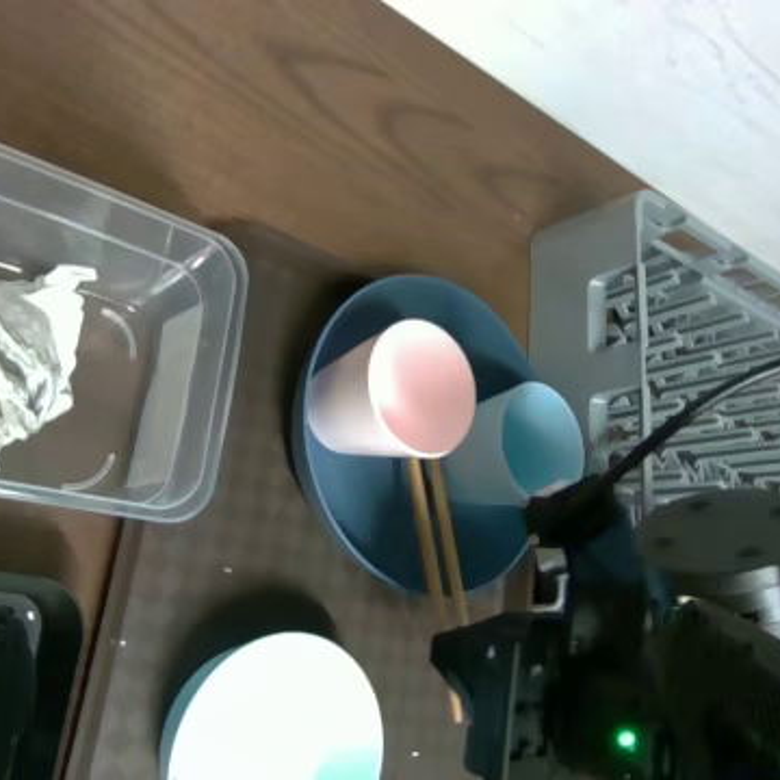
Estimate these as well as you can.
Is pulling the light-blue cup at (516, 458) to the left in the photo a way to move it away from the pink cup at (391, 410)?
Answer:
no
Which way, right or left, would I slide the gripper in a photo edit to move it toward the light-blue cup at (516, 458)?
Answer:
right
